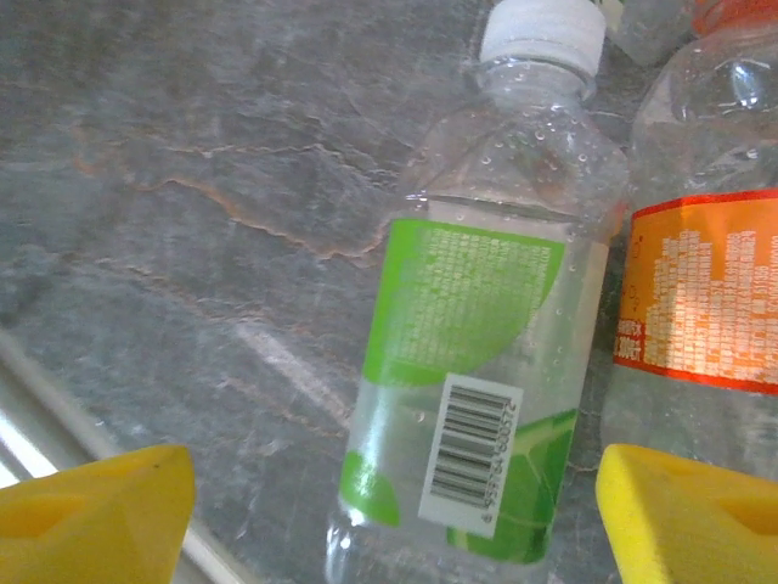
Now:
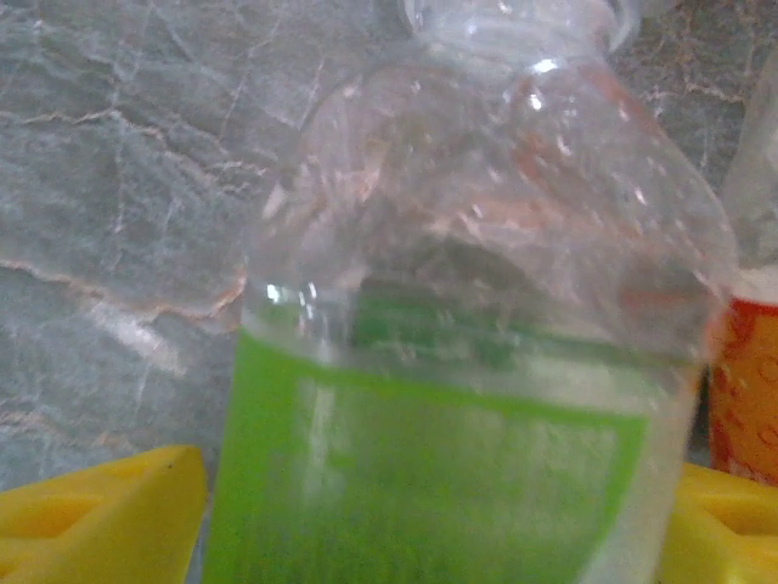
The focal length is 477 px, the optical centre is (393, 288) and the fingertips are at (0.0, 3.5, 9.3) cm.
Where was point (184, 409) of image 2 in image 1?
[340, 312]
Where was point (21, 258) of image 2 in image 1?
[264, 223]
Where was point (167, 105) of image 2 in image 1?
[346, 139]
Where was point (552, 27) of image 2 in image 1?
[548, 88]
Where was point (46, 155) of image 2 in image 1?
[282, 168]
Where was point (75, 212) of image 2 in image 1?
[294, 198]
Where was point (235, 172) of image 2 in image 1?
[379, 174]
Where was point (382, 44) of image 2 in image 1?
[465, 99]
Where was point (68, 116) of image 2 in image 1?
[295, 147]
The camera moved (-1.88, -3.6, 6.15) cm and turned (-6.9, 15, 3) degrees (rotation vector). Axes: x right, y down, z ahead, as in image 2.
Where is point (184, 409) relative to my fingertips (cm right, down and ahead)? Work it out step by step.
Same point in image 1: (340, 312)
Lens distortion: small
Corrected for the turn = (340, 312) rotated by (6.9, -15, -3) degrees = (206, 260)
Disparity in y = 260 - 409 = -149 px
Pixels from centre = 260 - 288 = -28 px
Depth = (focal length * move down - pixels from centre * move ahead) / disparity = (477 * (-3.6) - (-28) * 6.15) / (-149) = (-1717.2 - (-172.2)) / (-149) = -1545 / (-149) = 10.4 cm
Right of the camera = (x - centre x) * depth / focal length = (184 - 393) * 10.4 / 477 = -4.6 cm
Down from the camera = (y - centre y) * depth / focal length = (409 - 288) * 10.4 / 477 = 2.6 cm
Offset = (right, down, depth) - fingertips = (-4.6, 2.6, 10.4) - (0.0, 3.5, 9.3) = (-4.6, -0.9, 1.1) cm
Between the fingers? maybe
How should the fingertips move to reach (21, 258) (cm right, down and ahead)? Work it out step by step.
Same point in image 1: (264, 223)
Lens distortion: small
Corrected for the turn = (264, 223) rotated by (6.9, -15, -3) degrees = (105, 163)
Disparity in y = 163 - 258 = -95 px
Pixels from centre = 163 - 288 = -125 px
Depth = (focal length * move down - pixels from centre * move ahead) / disparity = (477 * (-3.6) - (-125) * 6.15) / (-95) = (-1717.2 - (-768.75)) / (-95) = -948.45 / (-95) = 10.0 cm
Right of the camera = (x - centre x) * depth / focal length = (21 - 393) * 10.0 / 477 = -7.8 cm
Down from the camera = (y - centre y) * depth / focal length = (258 - 288) * 10.0 / 477 = -0.6 cm
Offset = (right, down, depth) - fingertips = (-7.8, -0.6, 10.0) - (0.0, 3.5, 9.3) = (-7.8, -4.1, 0.7) cm
Between the fingers? no
